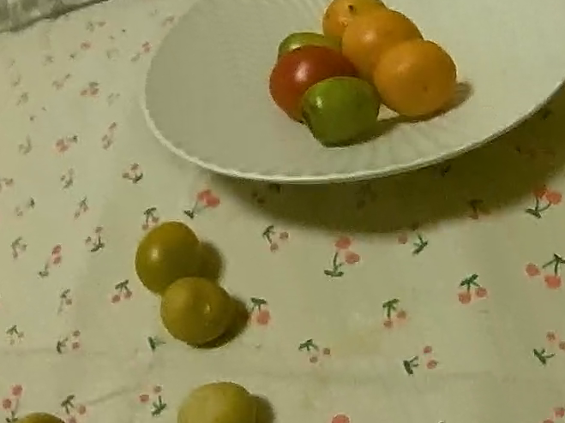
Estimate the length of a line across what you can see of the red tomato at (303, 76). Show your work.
Real size: about 3.6 cm
Endpoints: (275, 101), (336, 50)
Size in pixels = sqrt((336 - 275)^2 + (101 - 50)^2) = 80 px
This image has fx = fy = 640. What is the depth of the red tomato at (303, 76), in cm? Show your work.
Distance from the camera = focal length * real size / size in pixels = 640 * 3.6 / 80 = 28.8 cm
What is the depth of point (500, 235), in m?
0.249
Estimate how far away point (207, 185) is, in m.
0.293
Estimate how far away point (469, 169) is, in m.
0.269
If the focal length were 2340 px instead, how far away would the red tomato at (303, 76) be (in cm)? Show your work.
Distance from the camera = focal length * real size / size in pixels = 2340 * 3.6 / 80 = 105.3 cm
